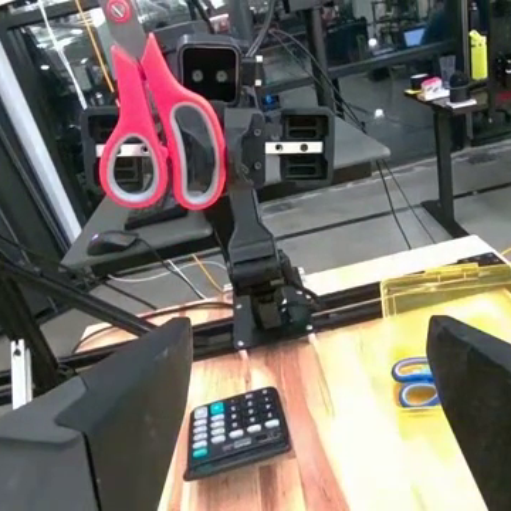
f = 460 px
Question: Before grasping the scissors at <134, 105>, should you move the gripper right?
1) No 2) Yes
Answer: 1

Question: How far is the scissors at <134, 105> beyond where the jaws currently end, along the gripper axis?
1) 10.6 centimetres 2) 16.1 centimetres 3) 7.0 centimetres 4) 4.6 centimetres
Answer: 2

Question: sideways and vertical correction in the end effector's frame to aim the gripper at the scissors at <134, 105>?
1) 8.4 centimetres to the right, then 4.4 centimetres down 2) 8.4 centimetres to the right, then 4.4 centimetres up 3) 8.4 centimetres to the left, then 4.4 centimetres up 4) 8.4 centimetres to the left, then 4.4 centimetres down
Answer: 3

